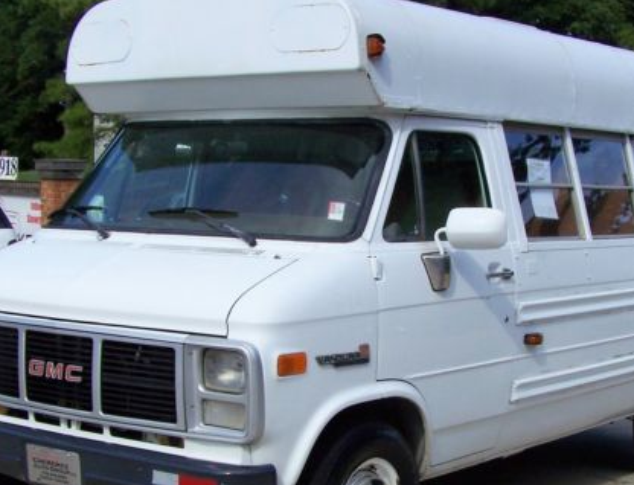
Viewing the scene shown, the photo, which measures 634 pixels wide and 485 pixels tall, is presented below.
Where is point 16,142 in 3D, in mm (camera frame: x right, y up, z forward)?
(-13507, 4477, 51237)

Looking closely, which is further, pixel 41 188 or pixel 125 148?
pixel 41 188

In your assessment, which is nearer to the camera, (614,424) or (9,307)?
(9,307)

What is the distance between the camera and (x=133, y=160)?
5.94 metres

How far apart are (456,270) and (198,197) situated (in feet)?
4.31

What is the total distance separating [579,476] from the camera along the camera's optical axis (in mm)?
7734

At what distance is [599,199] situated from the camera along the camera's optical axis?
7.00 m

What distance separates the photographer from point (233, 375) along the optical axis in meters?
4.47

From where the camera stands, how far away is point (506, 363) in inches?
232

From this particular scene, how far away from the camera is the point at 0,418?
519 centimetres

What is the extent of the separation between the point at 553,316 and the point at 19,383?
2.90 m

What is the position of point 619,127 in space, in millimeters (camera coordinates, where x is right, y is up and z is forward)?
(1934, 736, 7208)

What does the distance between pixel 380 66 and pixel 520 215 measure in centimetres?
143

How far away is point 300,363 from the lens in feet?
15.1

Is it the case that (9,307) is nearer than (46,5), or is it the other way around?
(9,307)

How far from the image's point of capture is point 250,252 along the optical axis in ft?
16.6

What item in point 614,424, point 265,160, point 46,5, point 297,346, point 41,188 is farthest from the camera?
point 46,5

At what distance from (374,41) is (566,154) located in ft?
6.84

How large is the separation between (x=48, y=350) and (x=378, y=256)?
1513 mm

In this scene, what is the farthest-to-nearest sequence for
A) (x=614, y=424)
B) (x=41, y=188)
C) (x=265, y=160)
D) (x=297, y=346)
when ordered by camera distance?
(x=41, y=188), (x=614, y=424), (x=265, y=160), (x=297, y=346)

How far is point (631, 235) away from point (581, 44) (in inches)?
49.2

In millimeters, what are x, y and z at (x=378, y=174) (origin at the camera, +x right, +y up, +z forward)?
(286, 314, 5237)

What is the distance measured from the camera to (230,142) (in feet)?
18.4
